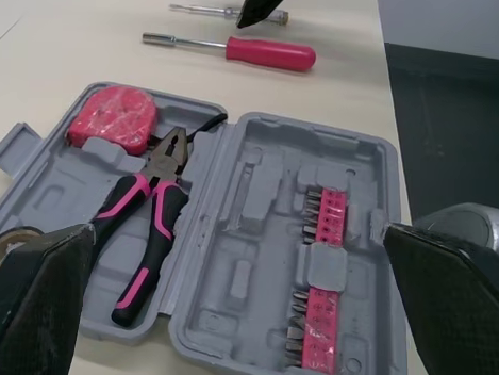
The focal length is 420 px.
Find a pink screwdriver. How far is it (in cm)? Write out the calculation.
Pixel: (288, 56)
Edges: (142, 35), (315, 60)
Size in pixels = √((315 - 142)² + (60 - 35)²) = 175 px
True size ≈ 18.3 cm
Distance from the camera = focal length × true size / size in pixels = 420 × 18.3 / 175 = 43.9 cm
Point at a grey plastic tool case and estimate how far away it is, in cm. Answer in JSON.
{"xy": [234, 267], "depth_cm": 25.1}
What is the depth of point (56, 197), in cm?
28.1
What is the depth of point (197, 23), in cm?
47.6
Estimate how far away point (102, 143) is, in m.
0.299
